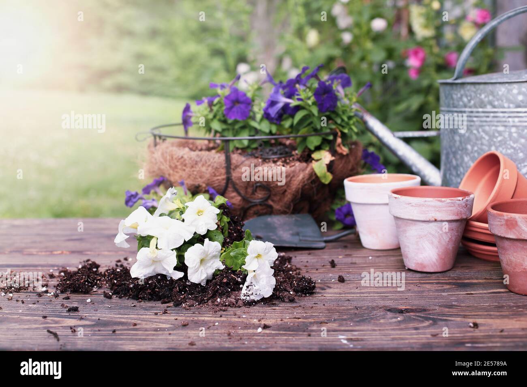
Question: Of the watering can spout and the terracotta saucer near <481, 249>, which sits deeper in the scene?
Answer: the watering can spout

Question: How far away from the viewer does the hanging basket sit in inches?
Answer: 44.4 inches

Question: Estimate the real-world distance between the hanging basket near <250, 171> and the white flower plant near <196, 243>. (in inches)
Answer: 8.0 inches

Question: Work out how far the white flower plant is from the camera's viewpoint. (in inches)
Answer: 37.9 inches

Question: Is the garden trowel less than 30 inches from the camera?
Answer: no

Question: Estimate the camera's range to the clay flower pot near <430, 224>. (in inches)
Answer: 38.6 inches

